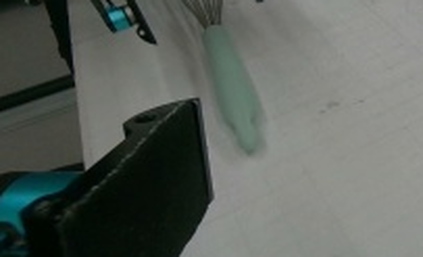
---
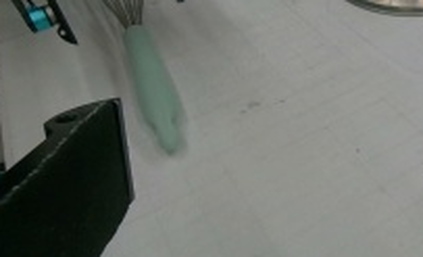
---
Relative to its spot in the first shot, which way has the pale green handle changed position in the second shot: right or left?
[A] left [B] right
[A] left
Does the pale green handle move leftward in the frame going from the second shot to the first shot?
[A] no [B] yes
[A] no
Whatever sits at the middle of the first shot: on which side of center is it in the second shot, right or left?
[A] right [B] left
[B] left
